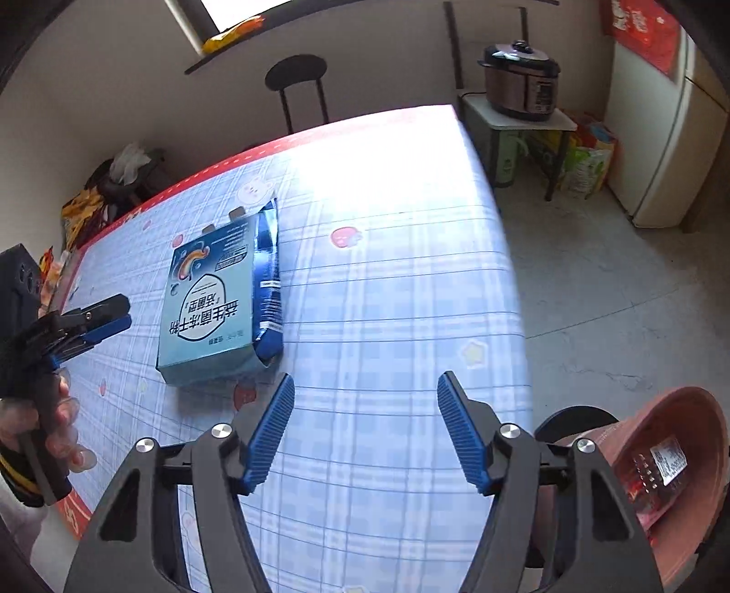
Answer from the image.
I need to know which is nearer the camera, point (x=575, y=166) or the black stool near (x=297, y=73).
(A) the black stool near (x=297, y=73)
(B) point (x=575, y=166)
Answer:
(A)
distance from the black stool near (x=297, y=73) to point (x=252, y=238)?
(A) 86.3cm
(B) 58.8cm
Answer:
(A)
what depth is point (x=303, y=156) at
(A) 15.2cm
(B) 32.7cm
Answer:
(B)
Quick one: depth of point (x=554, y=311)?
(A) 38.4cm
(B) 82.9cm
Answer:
(B)
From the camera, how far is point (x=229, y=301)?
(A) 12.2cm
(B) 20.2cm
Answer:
(B)
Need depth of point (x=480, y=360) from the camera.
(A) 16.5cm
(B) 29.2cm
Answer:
(A)
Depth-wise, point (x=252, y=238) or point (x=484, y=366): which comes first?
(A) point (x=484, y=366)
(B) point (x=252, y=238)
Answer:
(A)
